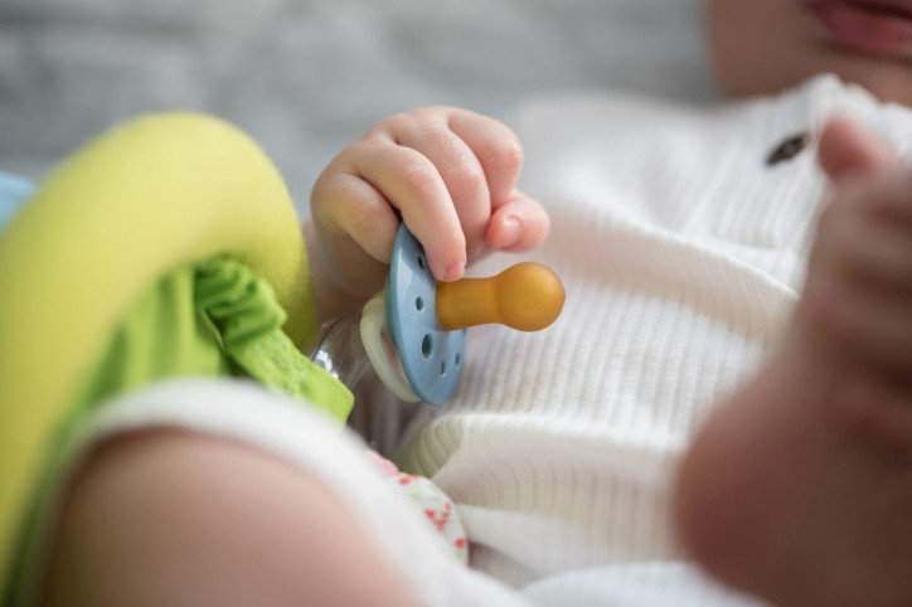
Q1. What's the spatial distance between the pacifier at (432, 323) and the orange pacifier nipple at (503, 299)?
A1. about 1.7 centimeters

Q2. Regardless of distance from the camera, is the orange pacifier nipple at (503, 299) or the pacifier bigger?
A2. the pacifier

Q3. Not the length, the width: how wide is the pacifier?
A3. about 3.9 centimeters

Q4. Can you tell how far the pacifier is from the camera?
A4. about 34.3 centimeters

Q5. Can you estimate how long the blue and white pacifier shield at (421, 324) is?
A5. about 4.1 centimeters

